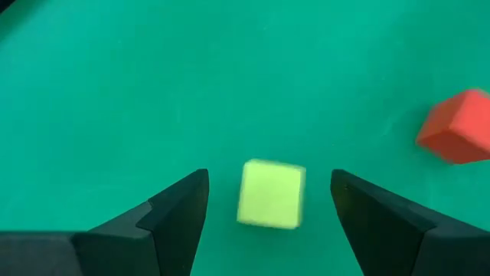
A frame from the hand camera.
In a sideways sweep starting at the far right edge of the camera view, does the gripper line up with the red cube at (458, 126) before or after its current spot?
before
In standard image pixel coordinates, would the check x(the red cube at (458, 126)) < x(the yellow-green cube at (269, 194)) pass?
no
